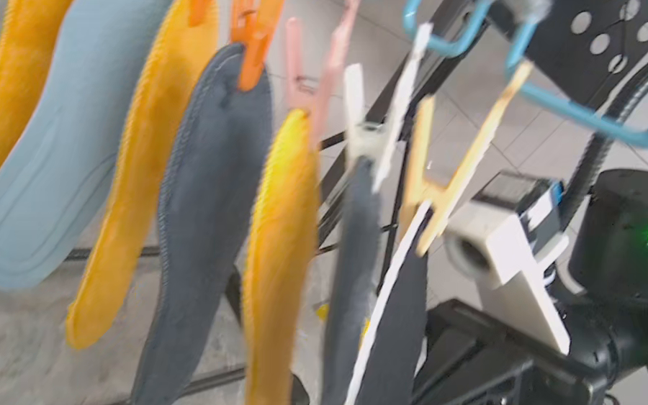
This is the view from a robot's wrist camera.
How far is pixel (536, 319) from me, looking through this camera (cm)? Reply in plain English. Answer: Pixel (536, 319) lies at roughly 24.8 cm from the camera.
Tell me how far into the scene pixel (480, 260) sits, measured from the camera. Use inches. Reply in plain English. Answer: The estimated depth of pixel (480, 260) from the camera is 9.6 in.
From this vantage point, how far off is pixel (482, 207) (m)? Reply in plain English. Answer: Along the camera's viewing axis, pixel (482, 207) is 0.242 m out.
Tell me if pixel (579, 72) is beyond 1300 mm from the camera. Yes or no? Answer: no
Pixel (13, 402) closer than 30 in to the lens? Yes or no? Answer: yes
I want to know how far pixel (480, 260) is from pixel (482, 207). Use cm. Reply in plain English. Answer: The segment joining pixel (480, 260) and pixel (482, 207) has a length of 2.5 cm.
